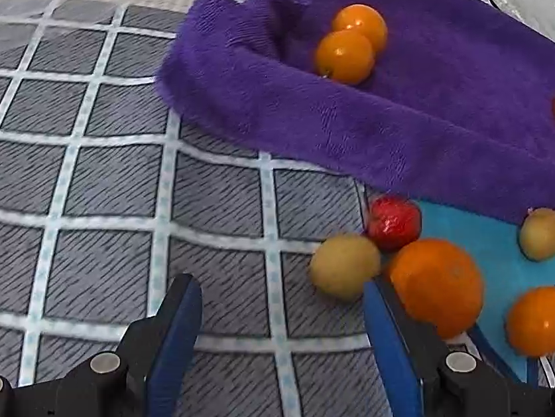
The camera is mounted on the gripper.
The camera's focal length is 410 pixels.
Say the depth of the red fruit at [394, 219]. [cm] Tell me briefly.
From where the picture was taken, the red fruit at [394, 219] is about 15.4cm away.
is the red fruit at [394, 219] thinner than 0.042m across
Yes.
